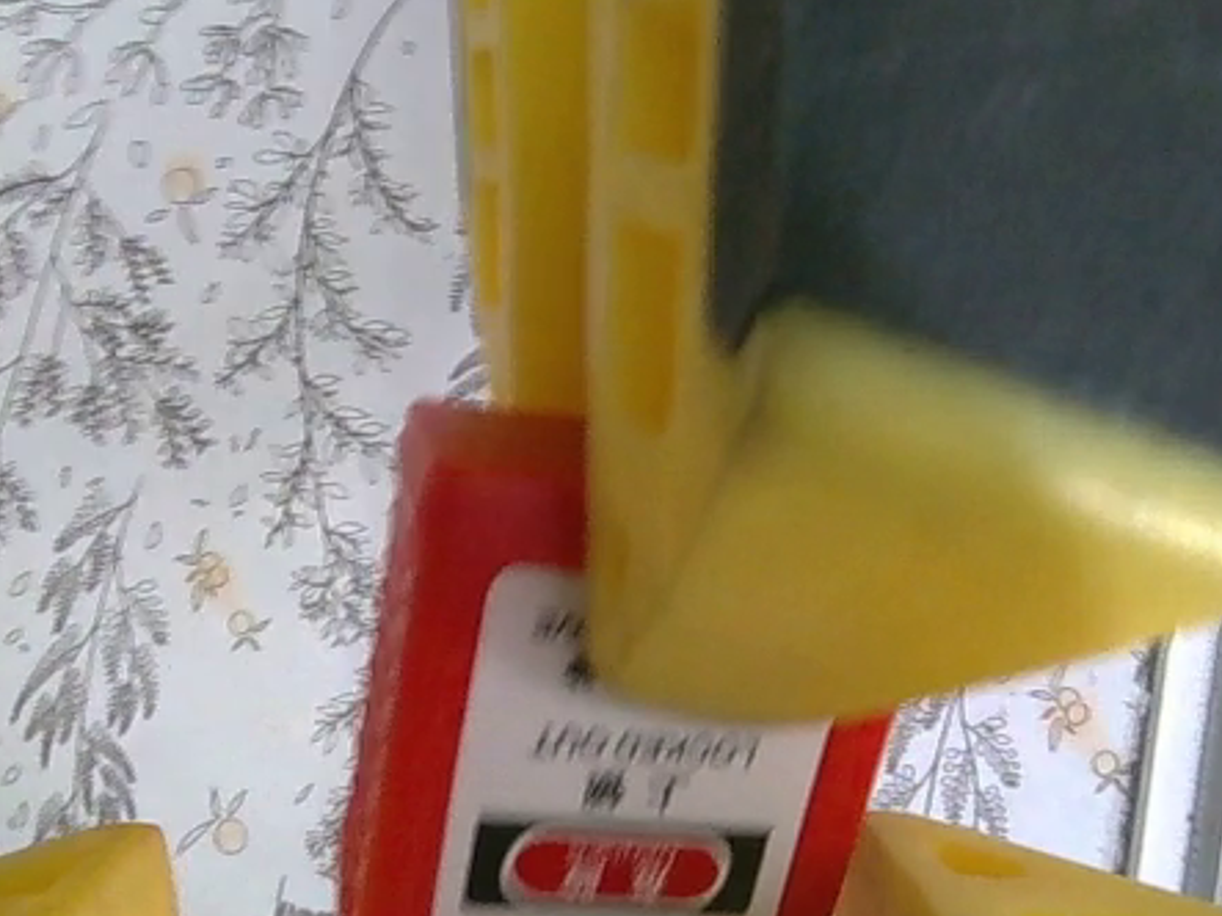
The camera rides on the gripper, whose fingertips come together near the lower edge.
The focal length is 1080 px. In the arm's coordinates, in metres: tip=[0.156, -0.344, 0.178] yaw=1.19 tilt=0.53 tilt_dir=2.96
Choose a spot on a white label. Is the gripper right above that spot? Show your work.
White label: pixel (613, 823)
Spot straight below the gripper: (498, 872)
Error right in the picture ≈ 0.011 m
Error up in the picture ≈ 0.009 m
Picture right, in the arm's axes = (cos(yaw), sin(yaw)) = (cos(1.19), sin(1.19)) = (0.372, 0.928)
Picture up, in the arm's axes = (-sin(yaw), cos(yaw)) = (-0.928, 0.372)
Move = error right · picture right + error up · picture up = 0.011 · (0.372, 0.928) + 0.009 · (-0.928, 0.372) = (-0.004, 0.014) m
Target = tip + move = (0.156, -0.344) + (-0.004, 0.014) = (0.152, -0.330) m
Length of the move = √((-0.004)² + 0.014²) = 0.015 m
Lined up (within 0.02 m)? 0.015 < 0.02, so yes
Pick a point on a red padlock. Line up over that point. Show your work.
Red padlock: pixel (564, 851)
Spot straight below the gripper: (498, 872)
Error right in the picture ≈ 0.007 m
Error up in the picture ≈ 0.007 m
Picture right, in the arm's axes = (cos(yaw), sin(yaw)) = (cos(1.19), sin(1.19)) = (0.372, 0.928)
Picture up, in the arm's axes = (-sin(yaw), cos(yaw)) = (-0.928, 0.372)
Move = error right · picture right + error up · picture up = 0.007 · (0.372, 0.928) + 0.007 · (-0.928, 0.372) = (-0.004, 0.009) m
Target = tip + move = (0.156, -0.344) + (-0.004, 0.009) = (0.152, -0.335) m
Length of the move = √((-0.004)² + 0.009²) = 0.010 m
Lined up before moving (within 0.02 m)? 0.010 < 0.02, so yes
